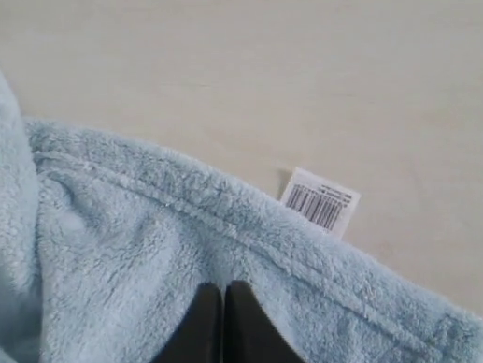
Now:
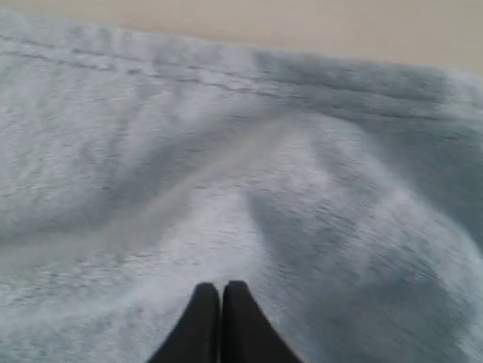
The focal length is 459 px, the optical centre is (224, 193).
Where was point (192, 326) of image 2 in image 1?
on the gripper
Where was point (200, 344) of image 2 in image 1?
on the gripper
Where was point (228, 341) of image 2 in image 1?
on the gripper
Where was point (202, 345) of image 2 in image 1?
on the gripper
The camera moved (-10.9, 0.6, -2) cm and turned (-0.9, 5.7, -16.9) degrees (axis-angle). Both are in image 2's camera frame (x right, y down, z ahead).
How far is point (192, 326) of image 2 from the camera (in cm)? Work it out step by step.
Same point in image 1: it moves with the camera, so can't triangulate
Depth ≈ 9.2 cm
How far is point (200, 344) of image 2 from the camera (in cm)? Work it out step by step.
Same point in image 1: it moves with the camera, so can't triangulate
Depth ≈ 8.5 cm
